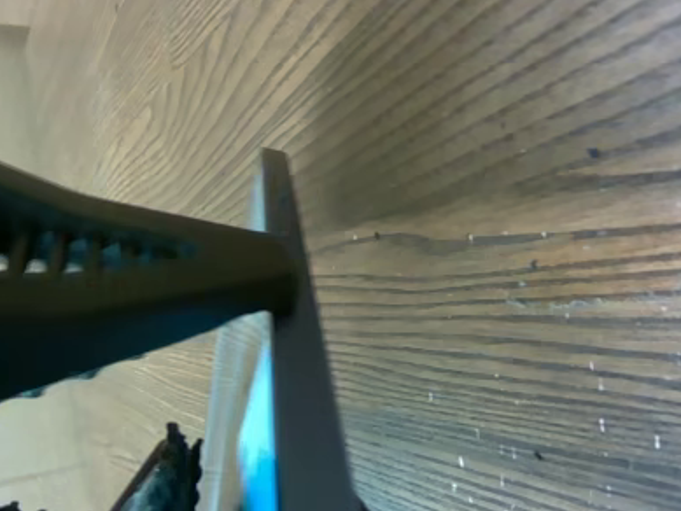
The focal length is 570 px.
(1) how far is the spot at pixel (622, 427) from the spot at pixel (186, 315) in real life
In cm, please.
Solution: about 12.7 centimetres
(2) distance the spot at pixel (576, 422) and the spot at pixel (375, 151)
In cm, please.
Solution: about 10.9 centimetres
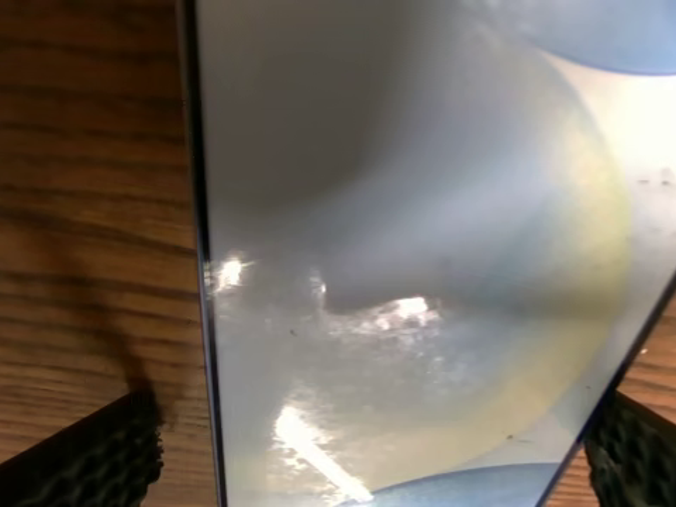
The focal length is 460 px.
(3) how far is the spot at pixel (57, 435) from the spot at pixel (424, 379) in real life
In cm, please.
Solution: about 6.6 centimetres
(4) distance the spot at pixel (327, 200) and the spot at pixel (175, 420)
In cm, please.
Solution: about 6.4 centimetres
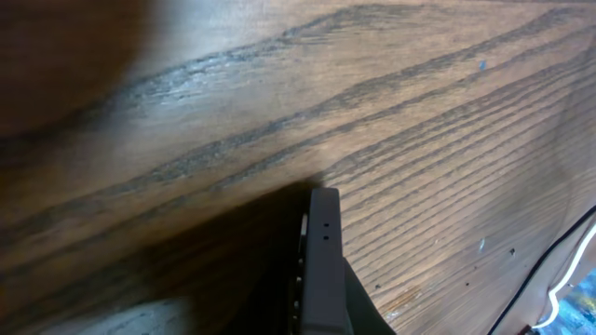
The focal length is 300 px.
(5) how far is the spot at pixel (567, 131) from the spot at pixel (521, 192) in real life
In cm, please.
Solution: about 4.6 centimetres
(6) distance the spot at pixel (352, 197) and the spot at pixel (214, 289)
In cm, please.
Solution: about 5.2 centimetres
